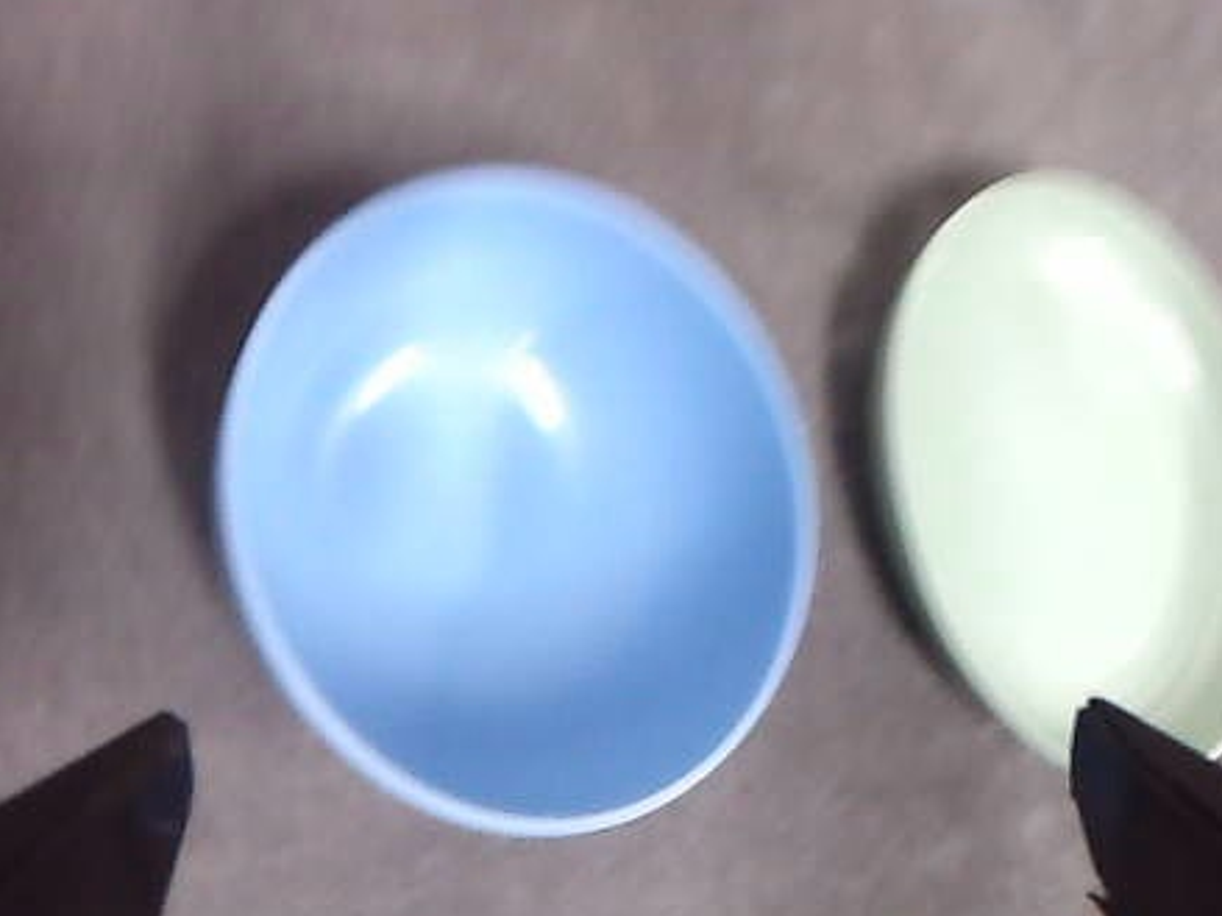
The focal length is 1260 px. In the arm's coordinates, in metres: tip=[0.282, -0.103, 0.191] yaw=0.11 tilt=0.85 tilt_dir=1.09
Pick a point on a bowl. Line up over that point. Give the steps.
Bowl: pixel (519, 494)
Spot straight below the gripper: (194, 805)
Gap right in the image ≈ 0.069 m
Gap up in the image ≈ 0.075 m
Image right, in the arm's axes = (cos(yaw), sin(yaw)) = (cos(0.11), sin(0.11)) = (0.994, 0.110)
Image up, in the arm's axes = (-sin(yaw), cos(yaw)) = (-0.110, 0.994)
Move = gap right * image right + gap up * image up = 0.069 * (0.994, 0.110) + 0.075 * (-0.110, 0.994) = (0.060, 0.082) m
Target = tip + move = (0.282, -0.103) + (0.060, 0.082) = (0.342, -0.021) m
Length of the move = sqrt(0.060^2 + 0.082^2) = 0.102 m
Already lined up (within 0.02 m)? 0.102 >= 0.02, so no
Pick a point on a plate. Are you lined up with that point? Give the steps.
Plate: pixel (1089, 463)
Spot straight below the gripper: (194, 805)
Gap right in the image ≈ 0.291 m
Gap up in the image ≈ 0.118 m
Image right, in the arm's axes = (cos(yaw), sin(yaw)) = (cos(0.11), sin(0.11)) = (0.994, 0.110)
Image up, in the arm's axes = (-sin(yaw), cos(yaw)) = (-0.110, 0.994)
Move = gap right * image right + gap up * image up = 0.291 * (0.994, 0.110) + 0.118 * (-0.110, 0.994) = (0.276, 0.149) m
Target = tip + move = (0.282, -0.103) + (0.276, 0.149) = (0.558, 0.046) m
Length of the move = sqrt(0.276^2 + 0.149^2) = 0.314 m
Lined up (within 0.02 m)? 0.314 >= 0.02, so no
